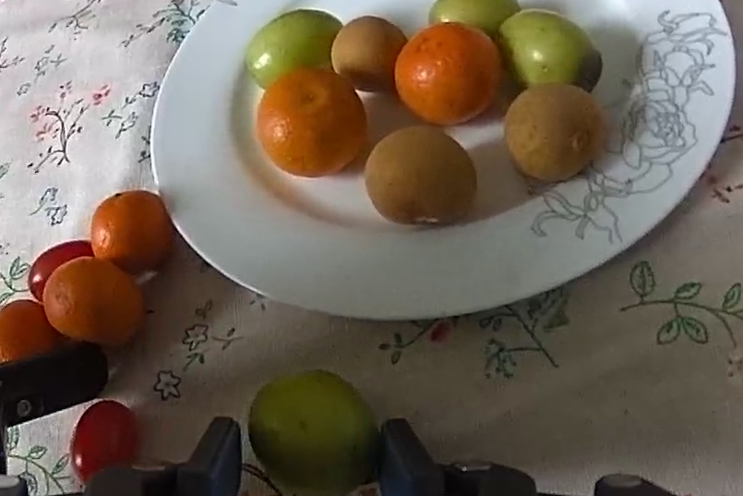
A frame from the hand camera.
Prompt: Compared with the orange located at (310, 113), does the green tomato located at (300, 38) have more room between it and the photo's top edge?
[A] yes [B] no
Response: [B]

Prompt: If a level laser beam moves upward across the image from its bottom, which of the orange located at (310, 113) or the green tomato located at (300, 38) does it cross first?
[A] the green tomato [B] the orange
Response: [B]

